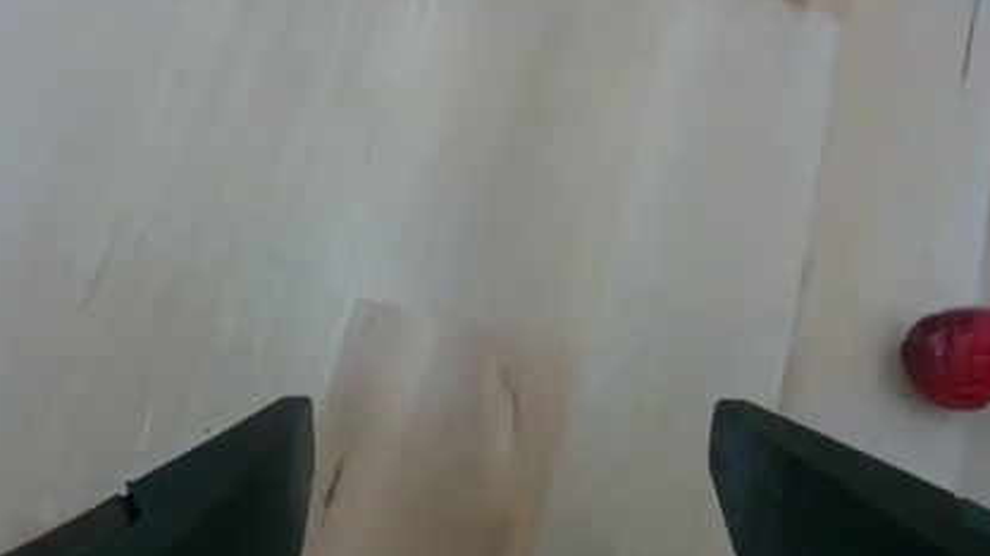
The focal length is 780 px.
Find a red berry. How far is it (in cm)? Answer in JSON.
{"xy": [967, 361], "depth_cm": 15.2}
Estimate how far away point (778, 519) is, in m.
0.09
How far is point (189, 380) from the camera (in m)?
0.13
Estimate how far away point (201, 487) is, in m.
0.08
